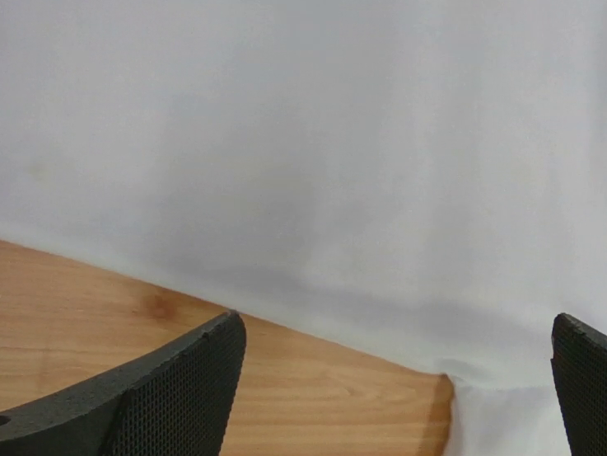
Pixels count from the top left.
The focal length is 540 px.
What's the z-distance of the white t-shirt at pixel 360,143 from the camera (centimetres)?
26.9 centimeters.
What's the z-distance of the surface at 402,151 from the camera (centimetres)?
27.4 centimeters.
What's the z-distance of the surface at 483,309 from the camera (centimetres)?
28.4 centimeters.
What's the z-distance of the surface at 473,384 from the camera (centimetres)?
28.3 centimeters.
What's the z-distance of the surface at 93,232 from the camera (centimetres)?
24.5 centimeters.
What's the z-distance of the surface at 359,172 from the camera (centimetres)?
26.9 centimeters.
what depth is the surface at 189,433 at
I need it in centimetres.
It's about 11.5 centimeters away.
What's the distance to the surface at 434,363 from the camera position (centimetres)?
Close to 27.8 centimeters.
